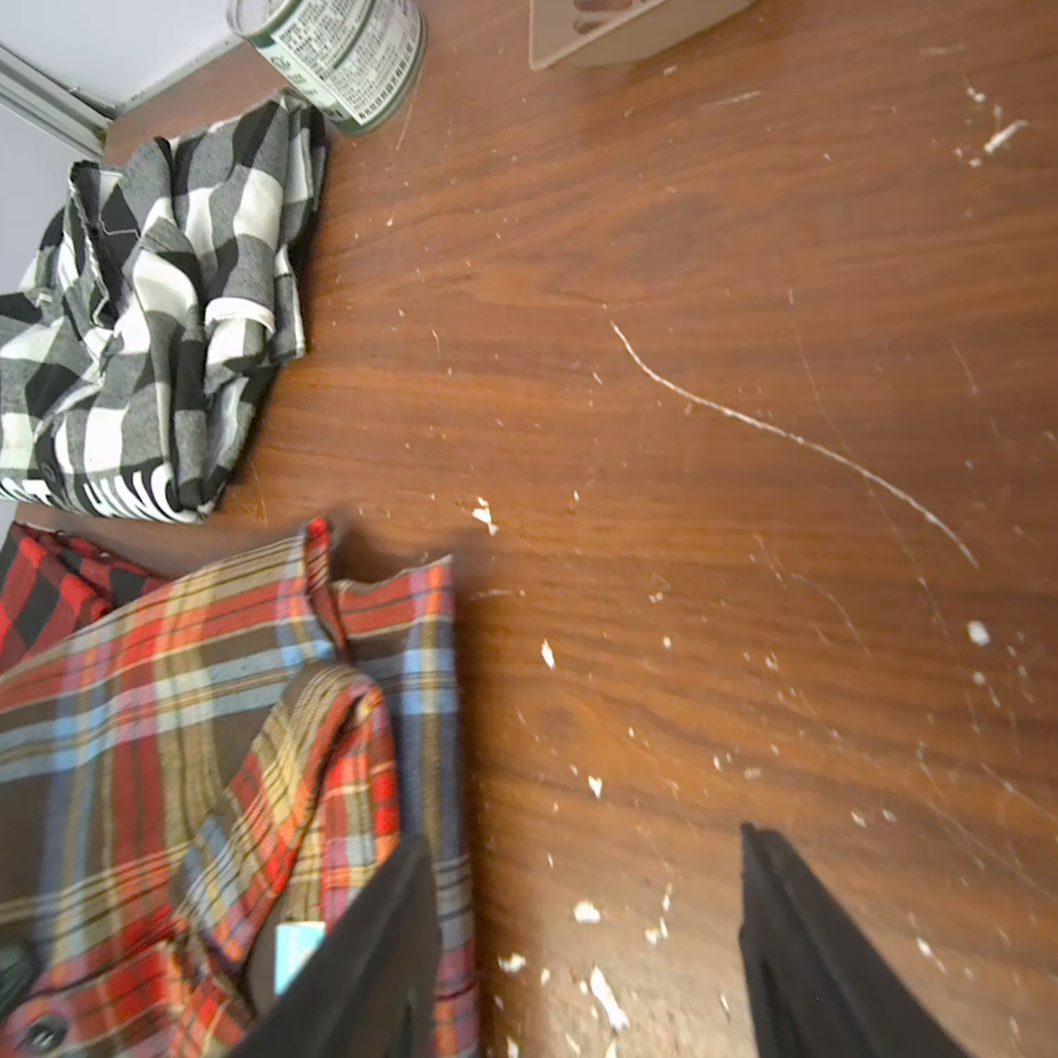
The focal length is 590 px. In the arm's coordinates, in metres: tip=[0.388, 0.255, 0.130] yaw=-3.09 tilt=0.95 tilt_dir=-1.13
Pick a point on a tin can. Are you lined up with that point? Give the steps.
Tin can: pixel (343, 49)
Spot straight below the gripper: (715, 832)
Error right in the image ≈ -0.154 m
Error up in the image ≈ 0.358 m
Image right, in the arm's axes = (cos(yaw), sin(yaw)) = (cos(-3.09), sin(-3.09)) = (-0.999, -0.052)
Image up, in the arm's axes = (-sin(yaw), cos(yaw)) = (0.052, -0.999)
Move = error right * image right + error up * image up = -0.154 * (-0.999, -0.052) + 0.358 * (0.052, -0.999) = (0.172, -0.350) m
New position = tip + move = (0.388, 0.255) + (0.172, -0.350) = (0.560, -0.095) m
Length of the move = sqrt(0.172^2 + (-0.350)^2) = 0.390 m
Lined up (within 0.02 m)? 0.390 >= 0.02, so no
